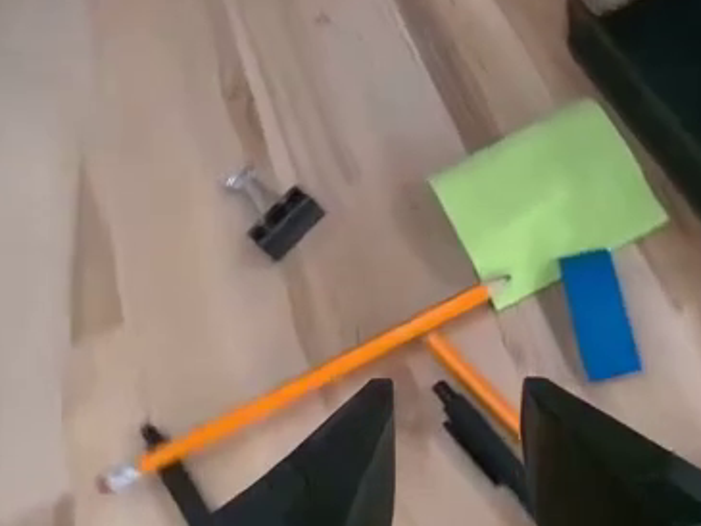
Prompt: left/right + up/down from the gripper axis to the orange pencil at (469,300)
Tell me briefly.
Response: Shift 1.3 centimetres to the right and 3.2 centimetres down.

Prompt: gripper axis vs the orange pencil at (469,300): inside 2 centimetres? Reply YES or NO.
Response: NO.

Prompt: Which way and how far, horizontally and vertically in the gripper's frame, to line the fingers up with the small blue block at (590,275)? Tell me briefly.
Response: Go 5.9 centimetres to the right and 2.0 centimetres down.

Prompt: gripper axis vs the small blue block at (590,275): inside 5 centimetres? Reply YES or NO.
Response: NO.

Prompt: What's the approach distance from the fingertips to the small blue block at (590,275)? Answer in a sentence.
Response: The gripper's remaining advance to be level with the small blue block at (590,275) is 12.9 centimetres.

